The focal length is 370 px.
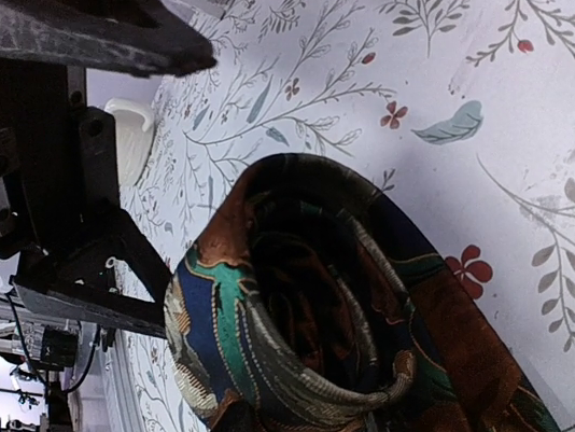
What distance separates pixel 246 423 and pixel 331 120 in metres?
0.133

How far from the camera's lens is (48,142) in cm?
12.3

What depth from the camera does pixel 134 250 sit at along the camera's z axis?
14.8 cm

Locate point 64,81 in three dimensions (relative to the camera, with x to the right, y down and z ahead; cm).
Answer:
(-8.7, -5.2, 11.9)

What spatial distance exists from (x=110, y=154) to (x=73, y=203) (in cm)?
2.8

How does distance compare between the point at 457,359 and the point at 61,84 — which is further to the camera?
the point at 61,84

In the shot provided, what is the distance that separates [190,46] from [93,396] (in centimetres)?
61.2

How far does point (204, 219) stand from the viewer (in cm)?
25.7

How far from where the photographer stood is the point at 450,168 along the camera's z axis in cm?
11.0

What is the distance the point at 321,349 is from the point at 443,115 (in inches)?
3.41

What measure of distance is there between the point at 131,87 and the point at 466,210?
0.620 meters

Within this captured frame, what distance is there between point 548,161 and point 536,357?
5.3 centimetres

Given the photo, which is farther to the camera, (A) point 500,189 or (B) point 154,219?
(B) point 154,219

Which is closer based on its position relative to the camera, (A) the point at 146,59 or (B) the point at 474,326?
(A) the point at 146,59

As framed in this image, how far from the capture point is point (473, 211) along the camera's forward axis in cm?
10.1

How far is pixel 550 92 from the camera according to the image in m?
0.085

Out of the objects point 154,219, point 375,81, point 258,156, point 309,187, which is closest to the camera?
point 309,187

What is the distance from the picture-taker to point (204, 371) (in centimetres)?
9.4

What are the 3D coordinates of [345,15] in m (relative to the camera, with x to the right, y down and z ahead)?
(0.030, -0.109, 0.179)

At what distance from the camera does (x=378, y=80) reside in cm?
14.7

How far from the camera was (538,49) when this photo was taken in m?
0.090

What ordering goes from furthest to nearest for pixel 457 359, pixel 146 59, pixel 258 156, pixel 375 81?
pixel 258 156 → pixel 375 81 → pixel 457 359 → pixel 146 59

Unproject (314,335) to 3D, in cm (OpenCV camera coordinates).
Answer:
(0.7, 3.2, 9.5)
